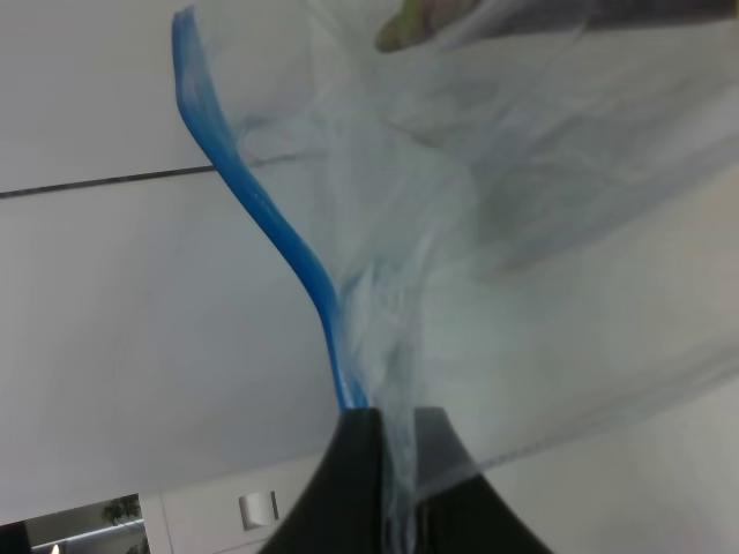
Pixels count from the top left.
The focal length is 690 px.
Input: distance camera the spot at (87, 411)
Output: 433 mm
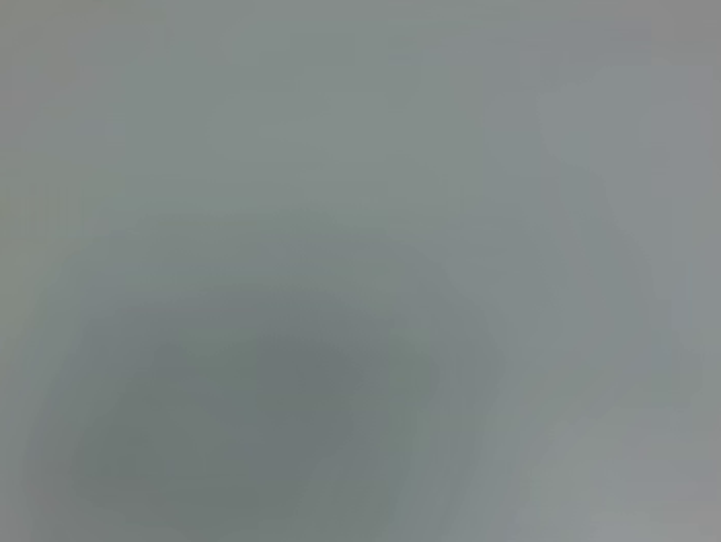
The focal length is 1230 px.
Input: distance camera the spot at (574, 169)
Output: 568 mm
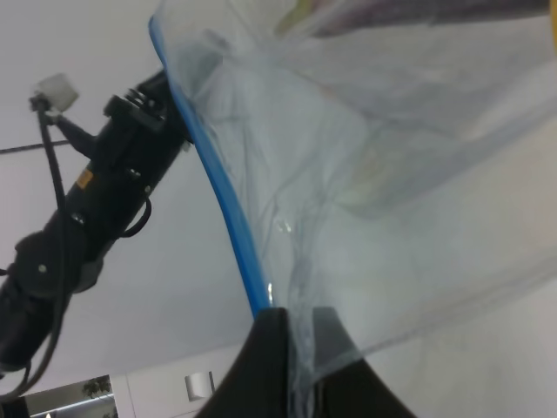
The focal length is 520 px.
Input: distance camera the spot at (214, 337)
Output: 649 mm
